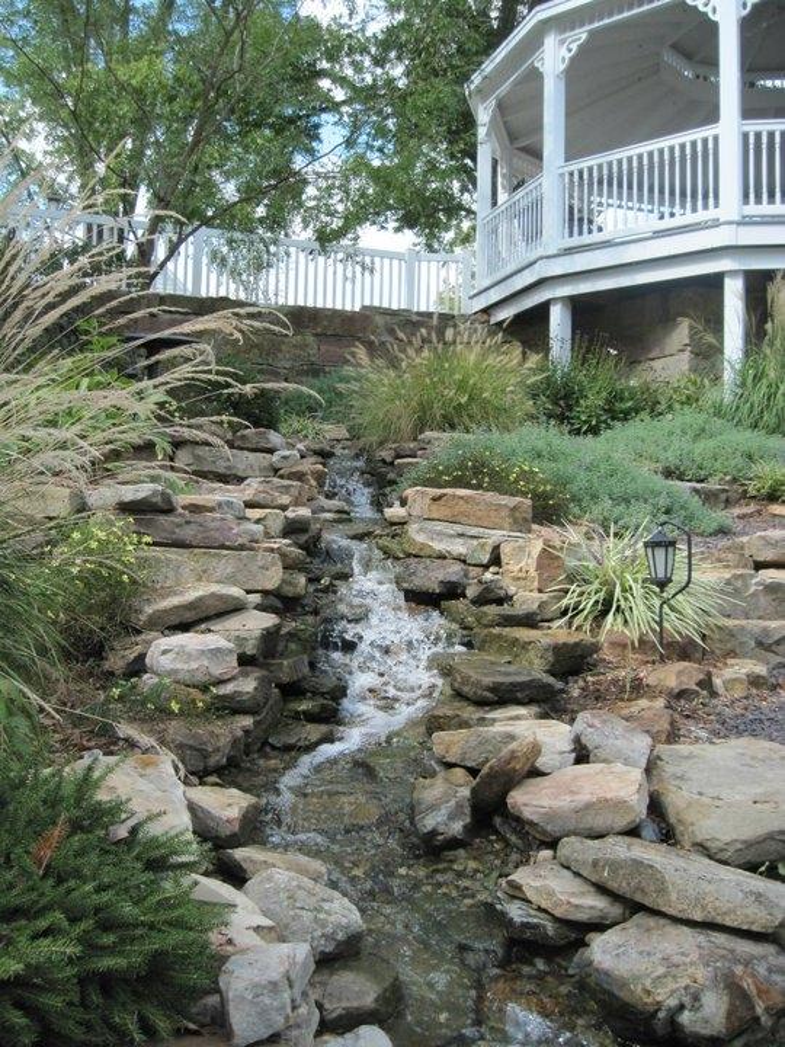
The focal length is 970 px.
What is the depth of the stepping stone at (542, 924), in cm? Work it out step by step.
Opposite edges: (496, 895), (582, 939)
Real span ≈ 26.7 cm
Span in the image = √((582 - 496)² + (939 - 895)²) = 97 px
Depth = focal length × real span / span in the image = 970 × 26.7 / 97 = 267.0 cm
